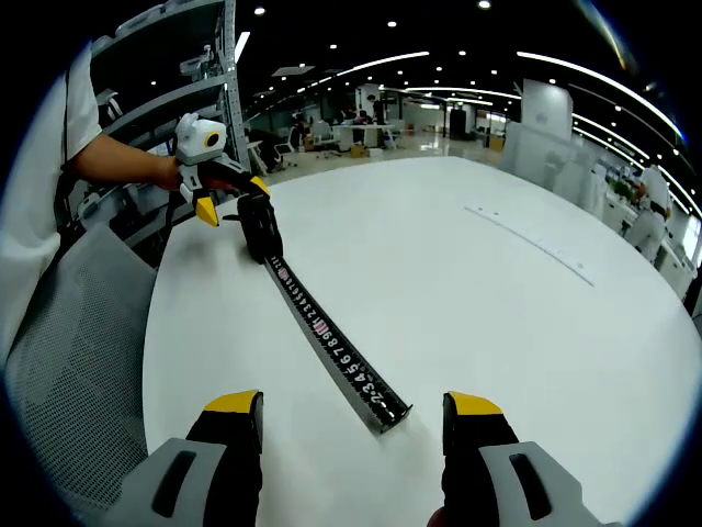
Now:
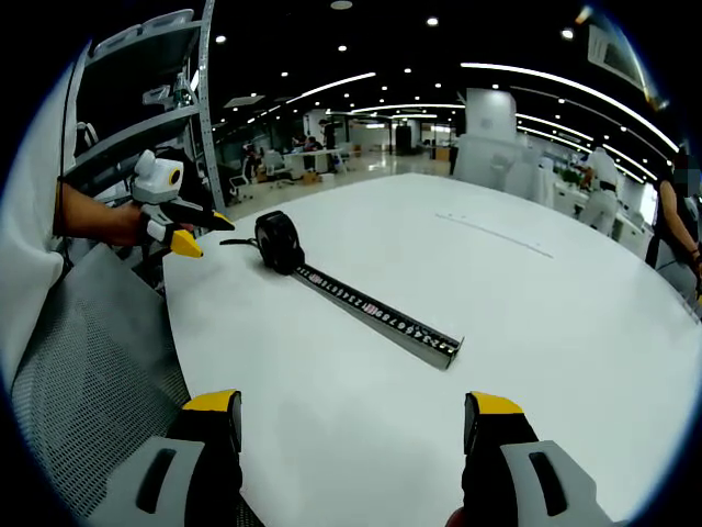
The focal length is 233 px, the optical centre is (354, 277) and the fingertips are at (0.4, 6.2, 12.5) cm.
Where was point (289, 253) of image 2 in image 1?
[265, 240]
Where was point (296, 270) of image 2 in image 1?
[270, 260]
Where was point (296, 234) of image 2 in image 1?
[274, 220]
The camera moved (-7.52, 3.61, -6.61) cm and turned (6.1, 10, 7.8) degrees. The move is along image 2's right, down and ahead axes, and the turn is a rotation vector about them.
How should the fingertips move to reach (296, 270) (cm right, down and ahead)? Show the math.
In image 1: (270, 260)
Lens distortion: small
With the camera's turn undone = (270, 260) rotated by (-6.1, -10, -7.8) degrees = (220, 300)
Disparity in x = 220 − 296 = -76 px
Pixels from centre = 220 − 354 = -134 px
Depth = (focal length × move right − pixels from centre × move ahead) / disparity = (233 × (-7.52) − (-134) × (-6.61)) / (-76) = (-1752.16 − 885.74) / (-76) = -2637.9 / (-76) = 34.7 cm
Right of the camera ≈ -8.8 cm
Down from the camera ≈ -1.1 cm
From the fingertips = (right, down, depth) − fingertips = (-8.8, -1.1, 34.7) − (0.4, 6.2, 12.5) = (-9.2, -7.3, 22.2) cm
Is that point where the fingertips would close? no
